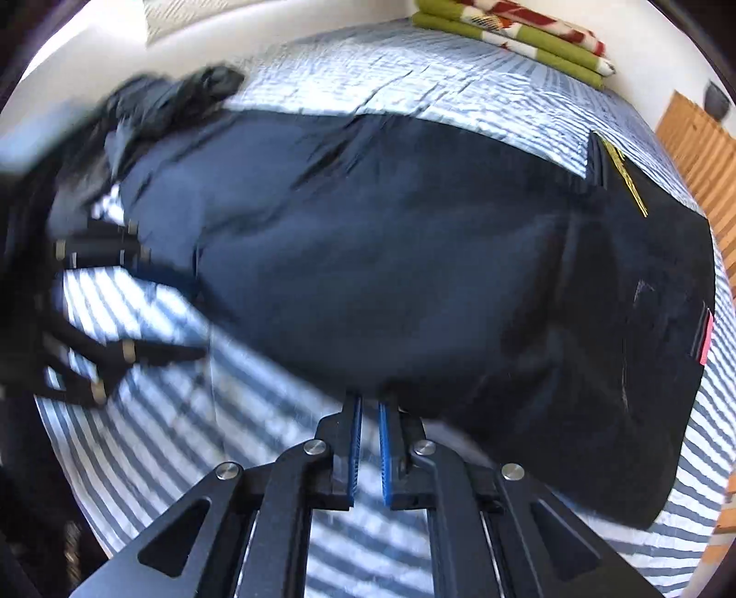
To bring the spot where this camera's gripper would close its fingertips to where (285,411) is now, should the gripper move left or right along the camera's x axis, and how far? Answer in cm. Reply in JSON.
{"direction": "left", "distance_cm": 4.8}

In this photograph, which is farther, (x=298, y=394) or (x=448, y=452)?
(x=298, y=394)

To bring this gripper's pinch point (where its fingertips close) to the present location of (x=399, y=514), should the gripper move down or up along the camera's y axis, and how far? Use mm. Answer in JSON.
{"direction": "down", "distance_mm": 69}

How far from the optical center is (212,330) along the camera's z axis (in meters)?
0.171

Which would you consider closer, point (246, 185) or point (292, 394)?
point (292, 394)

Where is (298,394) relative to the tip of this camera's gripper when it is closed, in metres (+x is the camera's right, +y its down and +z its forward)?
(-0.041, 0.006, 0.025)

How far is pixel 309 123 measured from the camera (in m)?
0.258

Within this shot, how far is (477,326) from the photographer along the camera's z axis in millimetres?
138

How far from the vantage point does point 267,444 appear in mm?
144

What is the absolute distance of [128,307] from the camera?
18.3 centimetres

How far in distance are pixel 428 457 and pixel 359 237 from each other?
13.9 cm

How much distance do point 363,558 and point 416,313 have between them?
0.142m

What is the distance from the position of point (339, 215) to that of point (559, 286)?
0.506 feet

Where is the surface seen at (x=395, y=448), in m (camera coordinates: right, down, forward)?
(0.008, 0.038, 0.078)

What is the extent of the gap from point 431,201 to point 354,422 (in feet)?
0.515

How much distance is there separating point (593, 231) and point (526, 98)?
354 millimetres

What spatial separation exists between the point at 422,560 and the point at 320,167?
291 millimetres

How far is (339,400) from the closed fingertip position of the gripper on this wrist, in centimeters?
2.5

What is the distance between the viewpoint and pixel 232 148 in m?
0.252

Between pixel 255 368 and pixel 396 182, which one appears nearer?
pixel 255 368

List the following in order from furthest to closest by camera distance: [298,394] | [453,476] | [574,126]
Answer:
[574,126] > [298,394] > [453,476]

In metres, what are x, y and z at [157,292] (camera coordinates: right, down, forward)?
(-0.173, -0.021, 0.186)

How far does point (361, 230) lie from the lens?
0.177 metres

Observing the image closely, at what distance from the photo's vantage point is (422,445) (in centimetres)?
7.7

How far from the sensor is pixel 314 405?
0.493 feet

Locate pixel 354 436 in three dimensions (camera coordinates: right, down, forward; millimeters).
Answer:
(-4, 38, 85)

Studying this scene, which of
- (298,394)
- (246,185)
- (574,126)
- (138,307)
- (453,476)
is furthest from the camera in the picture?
(574,126)
